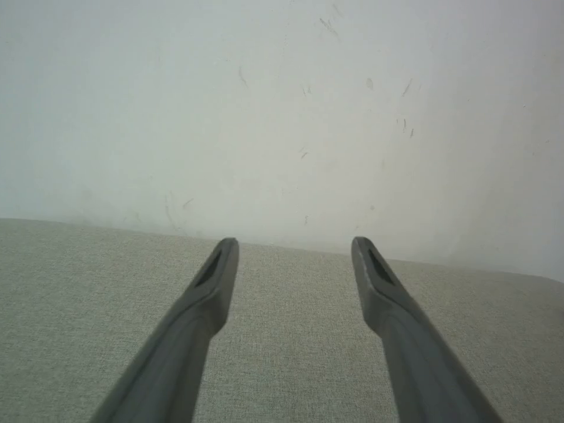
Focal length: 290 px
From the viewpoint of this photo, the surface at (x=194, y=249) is 40.8 centimeters away.
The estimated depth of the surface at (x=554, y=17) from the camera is 40.2 centimeters.
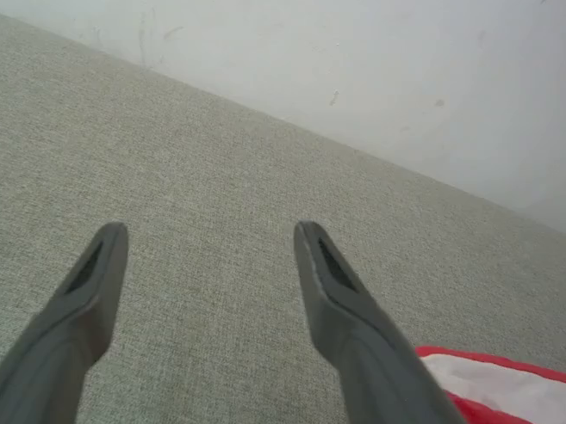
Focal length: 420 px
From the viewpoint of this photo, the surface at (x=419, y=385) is 6.6 centimeters away.
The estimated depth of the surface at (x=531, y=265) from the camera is 36.5 centimeters.
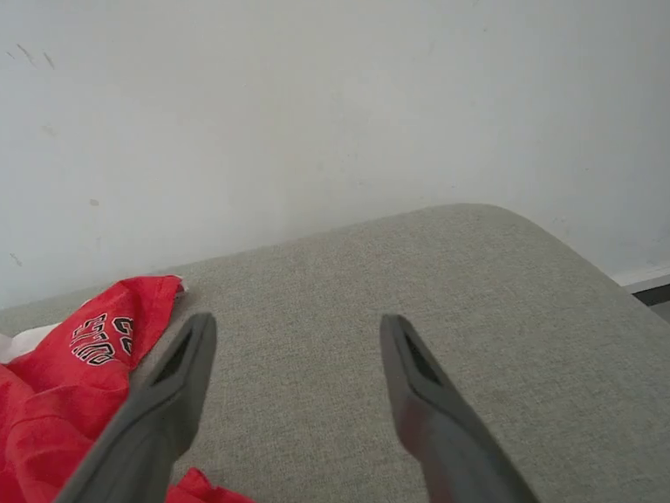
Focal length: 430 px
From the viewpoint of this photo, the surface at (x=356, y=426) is 23.3 centimeters away.
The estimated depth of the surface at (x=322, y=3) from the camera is 42.7 centimeters.
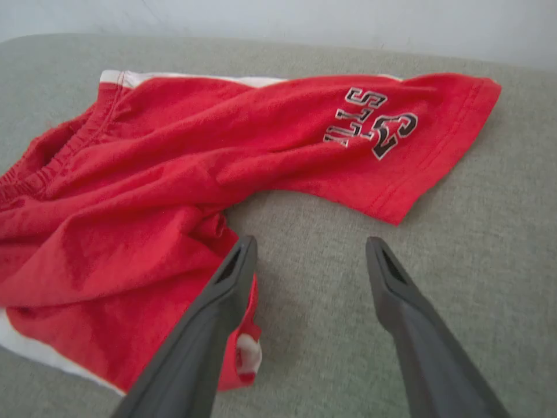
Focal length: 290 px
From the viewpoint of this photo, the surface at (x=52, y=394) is 17.3 centimeters away.
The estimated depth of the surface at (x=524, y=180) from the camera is 16.5 centimeters.
